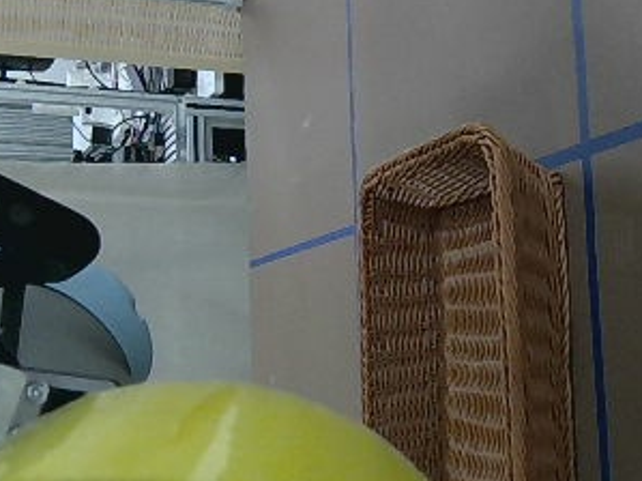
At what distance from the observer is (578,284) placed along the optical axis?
0.645 meters

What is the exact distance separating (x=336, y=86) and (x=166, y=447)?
3.173ft

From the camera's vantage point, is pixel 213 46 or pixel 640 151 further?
pixel 213 46

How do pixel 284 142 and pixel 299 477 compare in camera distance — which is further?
pixel 284 142

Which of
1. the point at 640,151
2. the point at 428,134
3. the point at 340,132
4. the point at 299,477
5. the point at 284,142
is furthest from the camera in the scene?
the point at 284,142

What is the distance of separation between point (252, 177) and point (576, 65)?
0.770 m

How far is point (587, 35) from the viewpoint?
2.096ft

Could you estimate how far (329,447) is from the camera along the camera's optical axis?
0.443 ft

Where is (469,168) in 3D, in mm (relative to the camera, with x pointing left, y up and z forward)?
(-106, 51, 700)

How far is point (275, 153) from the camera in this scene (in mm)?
1279

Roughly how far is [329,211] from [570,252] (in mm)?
466

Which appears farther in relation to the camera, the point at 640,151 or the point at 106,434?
the point at 640,151

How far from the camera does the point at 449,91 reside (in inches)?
32.38

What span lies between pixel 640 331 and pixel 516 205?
0.109m

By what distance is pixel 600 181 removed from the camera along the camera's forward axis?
0.625m

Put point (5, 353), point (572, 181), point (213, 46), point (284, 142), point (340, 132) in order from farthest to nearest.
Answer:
point (213, 46), point (284, 142), point (340, 132), point (572, 181), point (5, 353)

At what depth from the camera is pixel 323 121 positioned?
1114mm

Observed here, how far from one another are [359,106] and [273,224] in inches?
12.38

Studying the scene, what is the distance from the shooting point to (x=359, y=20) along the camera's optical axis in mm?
1013

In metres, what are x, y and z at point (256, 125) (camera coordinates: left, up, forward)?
(0.087, 0.157, 1.364)

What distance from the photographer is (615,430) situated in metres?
0.608

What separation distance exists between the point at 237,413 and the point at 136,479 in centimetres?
2.3

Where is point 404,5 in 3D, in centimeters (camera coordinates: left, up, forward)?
(-7.7, 21.7, 91.2)
